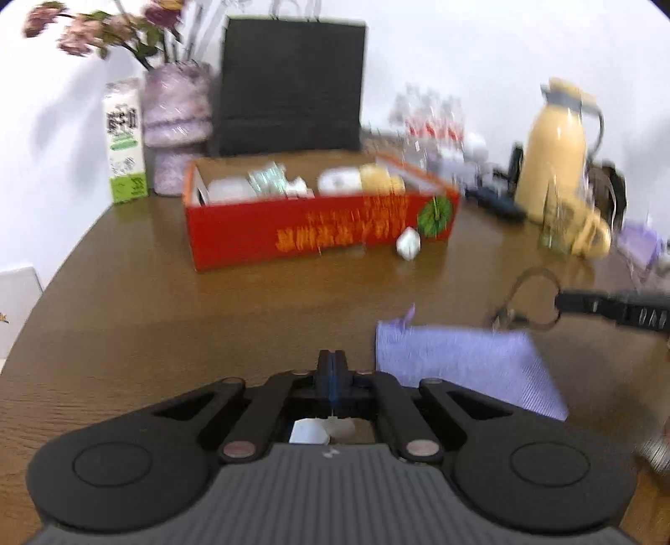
Query: Estimate the camera's range to the spot at pixel (537, 341).
Result: About 9.4 inches
Query: What's the depth to the spot at pixel (77, 305)?
Result: About 9.1 inches
Query: Is the spot at pixel (418, 171) at less than 42 inches from the camera?
Result: Yes
Query: ok so the spot at pixel (187, 49) and the spot at pixel (109, 385), which one is further away from the camera in this shot
Result: The spot at pixel (187, 49)
Query: Depth reading at the spot at pixel (225, 136)?
Result: About 18.6 inches
Query: Tell me the distance from the camera to the spot at pixel (216, 375).
Result: About 7.6 inches
